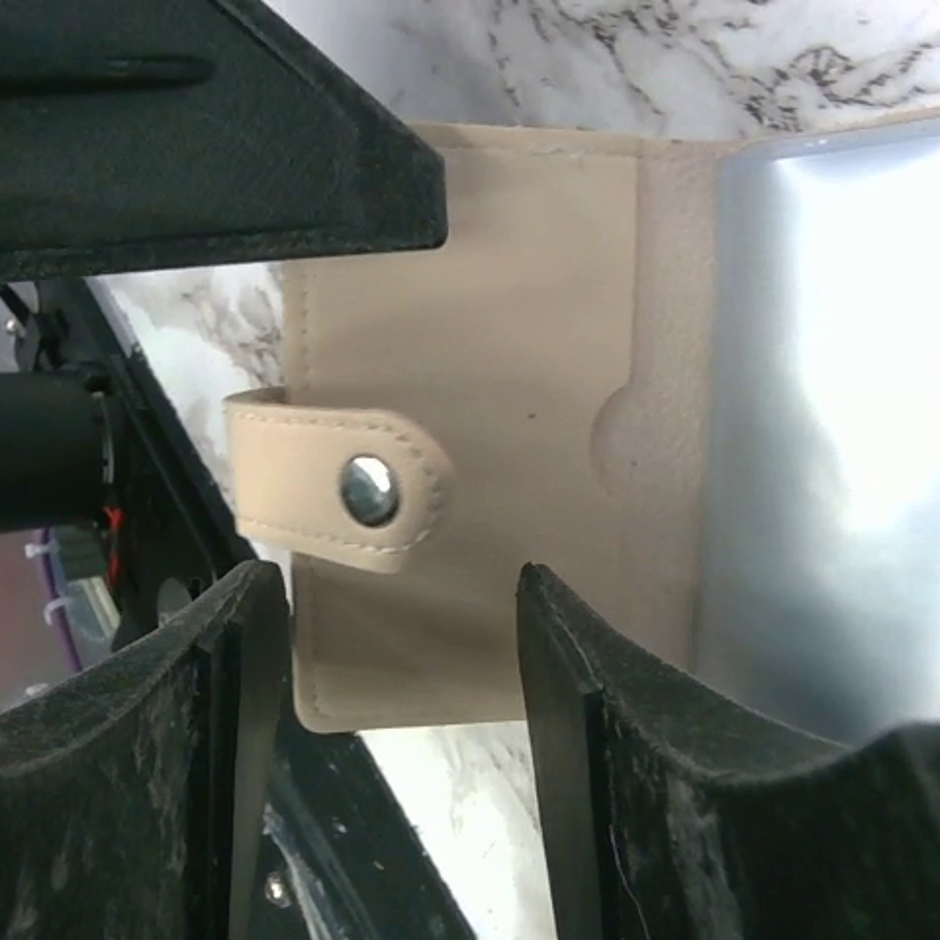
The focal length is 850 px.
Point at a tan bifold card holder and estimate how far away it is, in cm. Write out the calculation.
Pixel: (482, 420)
Edges: (440, 723), (498, 129)
Apparent size = √((498 - 440)² + (723 - 129)²) = 597 px
Physical size ≈ 10.1 cm
Distance from the camera = focal length × physical size / apparent size = 850 × 10.1 / 597 = 14.4 cm
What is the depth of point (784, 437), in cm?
13.3
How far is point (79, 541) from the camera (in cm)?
38.3
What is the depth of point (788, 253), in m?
0.13
